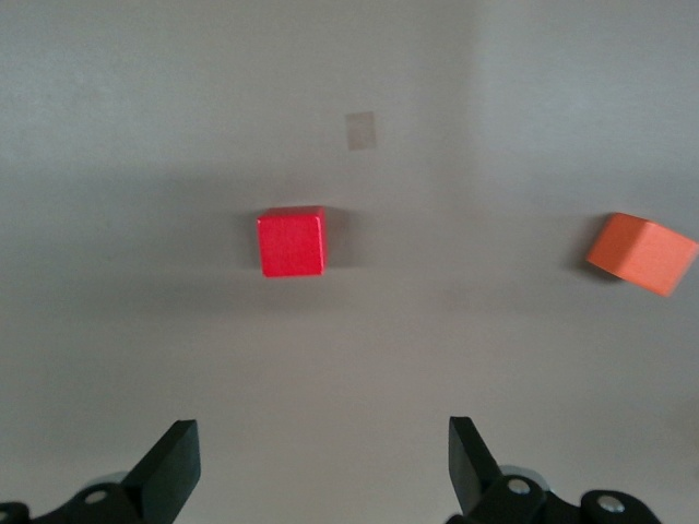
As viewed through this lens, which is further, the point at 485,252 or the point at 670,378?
the point at 670,378

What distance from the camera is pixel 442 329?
1.325 feet

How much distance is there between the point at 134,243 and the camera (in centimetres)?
37.7

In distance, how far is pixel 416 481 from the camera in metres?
0.455

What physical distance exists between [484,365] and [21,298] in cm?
44.4

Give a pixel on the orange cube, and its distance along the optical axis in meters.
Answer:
(643, 252), 0.335 meters

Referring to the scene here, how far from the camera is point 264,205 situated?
1.211ft

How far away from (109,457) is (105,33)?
0.406 meters

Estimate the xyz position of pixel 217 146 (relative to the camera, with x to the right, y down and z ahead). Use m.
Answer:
(-0.113, -0.101, 0.354)

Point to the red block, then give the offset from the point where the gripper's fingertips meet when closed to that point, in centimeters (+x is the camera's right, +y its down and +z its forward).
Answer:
(292, 243), offset (-3.7, -8.0, 16.7)

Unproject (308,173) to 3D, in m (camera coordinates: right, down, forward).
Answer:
(-0.038, -0.080, 0.362)

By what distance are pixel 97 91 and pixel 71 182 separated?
81 millimetres

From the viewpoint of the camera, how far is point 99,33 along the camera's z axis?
32.8 cm

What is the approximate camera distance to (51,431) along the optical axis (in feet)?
1.418

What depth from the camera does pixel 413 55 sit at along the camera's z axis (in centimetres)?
33.5

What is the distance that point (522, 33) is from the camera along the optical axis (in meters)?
0.331

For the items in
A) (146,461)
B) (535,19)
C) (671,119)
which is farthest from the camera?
(671,119)

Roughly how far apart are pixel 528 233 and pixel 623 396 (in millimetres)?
208

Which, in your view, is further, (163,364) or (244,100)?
(163,364)
